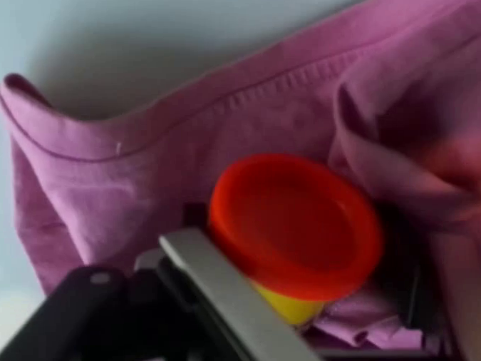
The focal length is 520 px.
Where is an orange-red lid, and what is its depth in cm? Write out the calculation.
Location: (295, 230)
Edge pixels: (219, 178), (368, 275)
Span in pixels = √((368 - 219)² + (275 - 178)²) = 178 px
Actual span ≈ 4.3 cm
Distance from the camera = focal length · actual span / span in pixels = 520 · 4.3 / 178 = 12.6 cm
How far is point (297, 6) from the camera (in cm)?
16.6
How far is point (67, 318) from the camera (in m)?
0.097
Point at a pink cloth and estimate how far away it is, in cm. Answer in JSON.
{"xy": [380, 95], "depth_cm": 14.0}
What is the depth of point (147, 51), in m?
0.173
